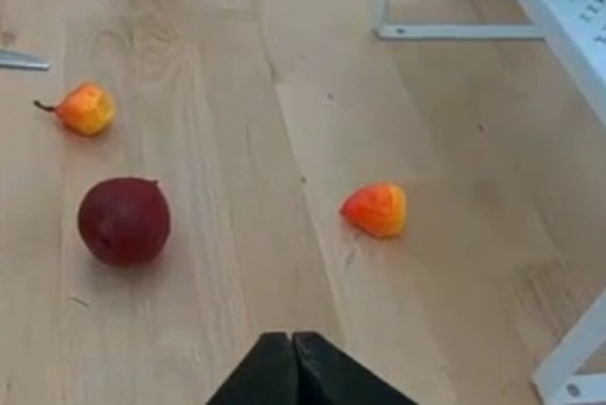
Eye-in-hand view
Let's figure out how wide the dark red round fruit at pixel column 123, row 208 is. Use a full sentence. Edge to edge, the dark red round fruit at pixel column 123, row 208 spans 46 mm.
